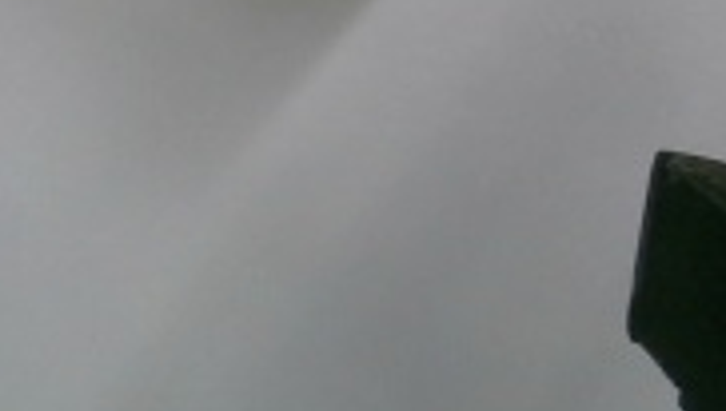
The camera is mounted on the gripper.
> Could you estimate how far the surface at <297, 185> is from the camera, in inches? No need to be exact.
12 in from the camera.
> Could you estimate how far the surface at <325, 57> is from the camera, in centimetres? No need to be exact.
It's 31 cm away.
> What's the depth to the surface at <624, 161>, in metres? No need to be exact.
It's about 0.34 m away.
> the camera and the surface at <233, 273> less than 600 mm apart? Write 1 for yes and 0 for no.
1
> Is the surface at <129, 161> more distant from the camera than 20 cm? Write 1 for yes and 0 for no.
1
